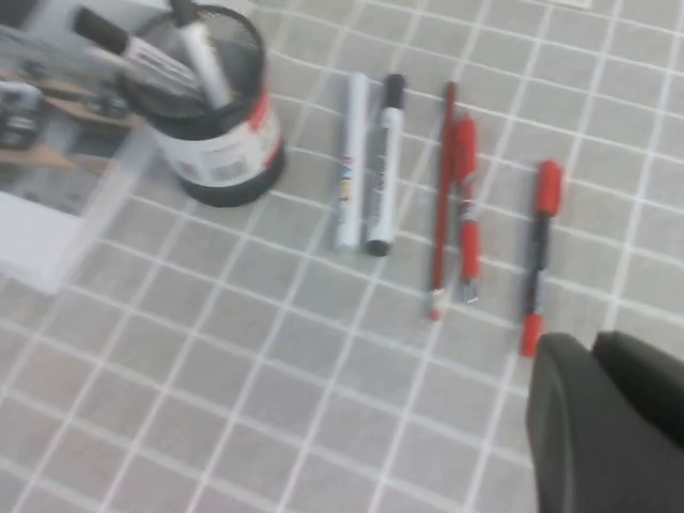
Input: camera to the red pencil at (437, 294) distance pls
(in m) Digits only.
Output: 0.410
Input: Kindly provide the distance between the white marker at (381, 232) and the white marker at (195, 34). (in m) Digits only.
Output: 0.167
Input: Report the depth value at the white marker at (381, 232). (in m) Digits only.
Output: 0.422
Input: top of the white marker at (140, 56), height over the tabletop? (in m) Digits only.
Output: 0.135
